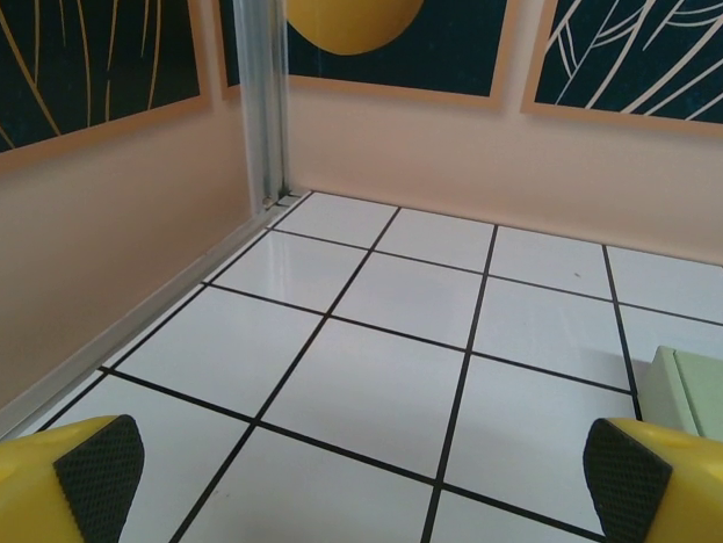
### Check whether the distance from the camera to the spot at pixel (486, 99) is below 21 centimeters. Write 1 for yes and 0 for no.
0

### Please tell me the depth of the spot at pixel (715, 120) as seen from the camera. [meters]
0.391 meters

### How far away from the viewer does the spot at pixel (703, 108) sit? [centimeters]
39.0 centimeters

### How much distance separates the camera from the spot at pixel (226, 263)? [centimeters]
37.6 centimeters

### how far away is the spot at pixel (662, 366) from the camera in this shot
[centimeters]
24.5 centimeters

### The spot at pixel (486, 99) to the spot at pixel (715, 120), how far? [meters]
0.192 meters

